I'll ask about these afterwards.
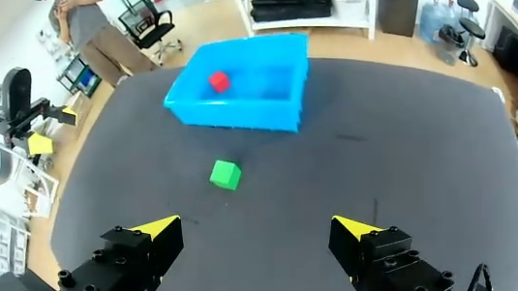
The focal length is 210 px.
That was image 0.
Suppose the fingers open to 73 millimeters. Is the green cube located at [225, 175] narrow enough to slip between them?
yep
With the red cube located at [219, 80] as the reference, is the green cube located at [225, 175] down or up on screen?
down
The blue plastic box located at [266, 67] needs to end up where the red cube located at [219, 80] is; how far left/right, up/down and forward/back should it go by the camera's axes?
left 90 millimeters, down 33 millimeters, back 23 millimeters
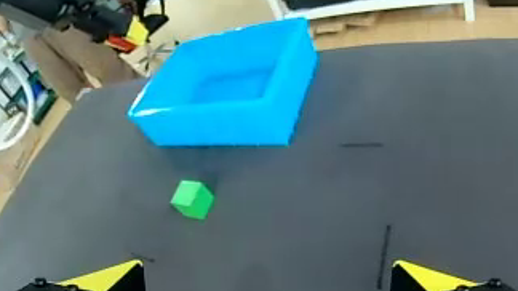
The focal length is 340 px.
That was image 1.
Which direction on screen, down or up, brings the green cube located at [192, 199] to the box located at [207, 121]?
up
